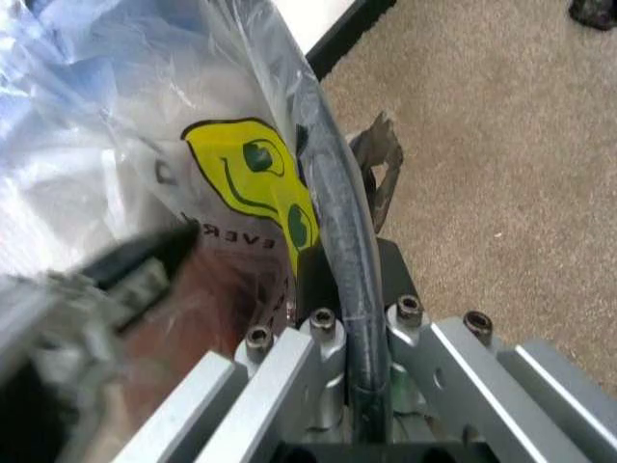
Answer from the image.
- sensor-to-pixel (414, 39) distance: 44.9 centimetres
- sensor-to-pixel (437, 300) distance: 38.4 centimetres
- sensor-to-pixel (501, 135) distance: 38.5 centimetres
